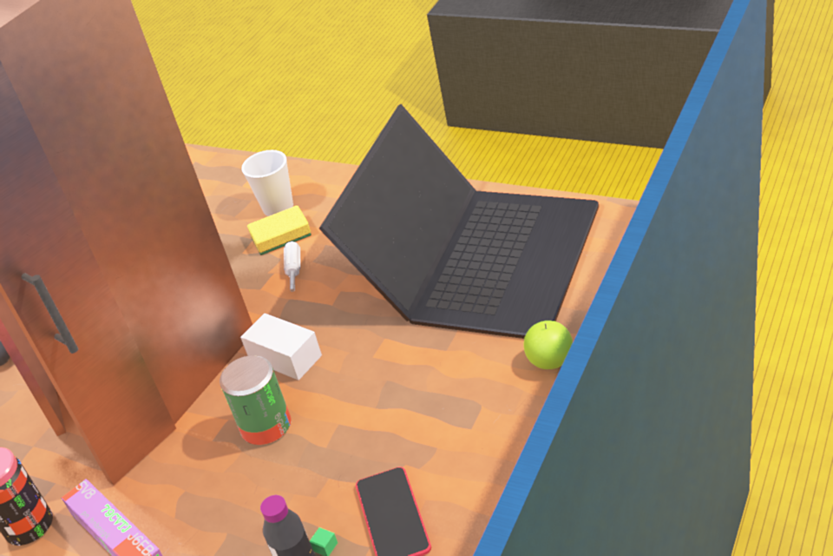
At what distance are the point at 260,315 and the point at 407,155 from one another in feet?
1.144

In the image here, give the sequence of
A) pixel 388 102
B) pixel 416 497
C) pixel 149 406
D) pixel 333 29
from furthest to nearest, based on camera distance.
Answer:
pixel 333 29, pixel 388 102, pixel 149 406, pixel 416 497

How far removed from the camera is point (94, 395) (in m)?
1.435

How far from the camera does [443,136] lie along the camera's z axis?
3314 millimetres

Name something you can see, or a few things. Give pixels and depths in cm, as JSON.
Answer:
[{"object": "phone", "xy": [392, 514], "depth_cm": 138.4}, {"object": "laptop", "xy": [455, 239], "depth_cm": 177.5}]

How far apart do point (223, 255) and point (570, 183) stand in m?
1.607

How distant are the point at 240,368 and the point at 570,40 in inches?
70.29

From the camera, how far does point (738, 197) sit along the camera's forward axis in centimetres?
152.4

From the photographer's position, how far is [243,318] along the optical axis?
1.676 meters

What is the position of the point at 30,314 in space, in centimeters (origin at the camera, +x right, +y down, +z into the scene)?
(-46.6, 4.4, 131.8)

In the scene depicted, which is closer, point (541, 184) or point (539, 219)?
point (539, 219)

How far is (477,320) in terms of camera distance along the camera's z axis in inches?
63.85

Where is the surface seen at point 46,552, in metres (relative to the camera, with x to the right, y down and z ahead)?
(-0.492, 0.364, 1.448)

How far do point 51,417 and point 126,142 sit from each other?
0.453 metres

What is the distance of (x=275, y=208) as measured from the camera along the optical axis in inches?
75.48

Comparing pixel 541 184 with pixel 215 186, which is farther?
pixel 541 184

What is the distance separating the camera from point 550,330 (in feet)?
4.938

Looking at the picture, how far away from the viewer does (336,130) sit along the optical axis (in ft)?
11.312
